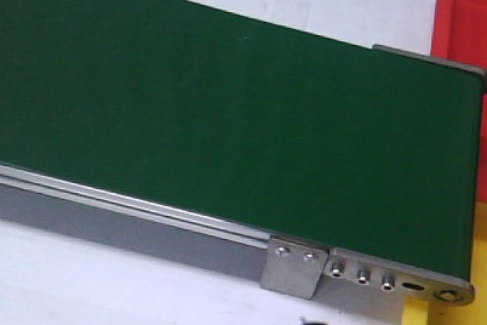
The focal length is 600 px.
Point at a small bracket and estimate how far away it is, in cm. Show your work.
Pixel: (292, 272)
Edge pixels: (266, 261), (320, 275)
Apparent span = sqrt((320 - 266)**2 + (275 - 261)**2) = 56 px
Actual span ~ 3.2 cm
Depth = focal length * actual span / apparent span = 600 * 3.2 / 56 = 34.3 cm
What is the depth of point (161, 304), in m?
0.365
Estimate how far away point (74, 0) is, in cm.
38.1
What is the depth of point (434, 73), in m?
0.388
